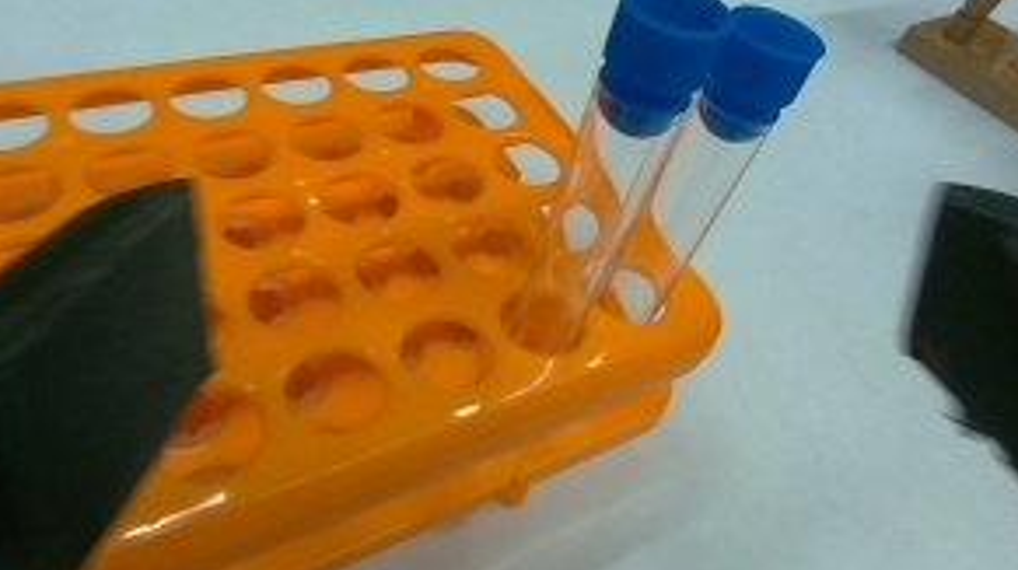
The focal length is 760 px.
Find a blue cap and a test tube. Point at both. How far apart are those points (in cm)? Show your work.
Blue cap: at (771, 54), depth ≈ 11.9 cm
Test tube: at (669, 26), depth ≈ 10.1 cm
Offset in the image plane ≈ 2.0 cm
Depth offset = 11.9 − 10.1 = 1.8 cm
Distance = √(offset in the image plane² + depth offset²) = √(2.0² + 1.8²) = 2.7 cm
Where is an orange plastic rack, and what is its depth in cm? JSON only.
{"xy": [369, 152], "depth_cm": 18.6}
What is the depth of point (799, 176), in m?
0.30
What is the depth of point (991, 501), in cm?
20.3
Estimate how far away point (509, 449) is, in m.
0.15
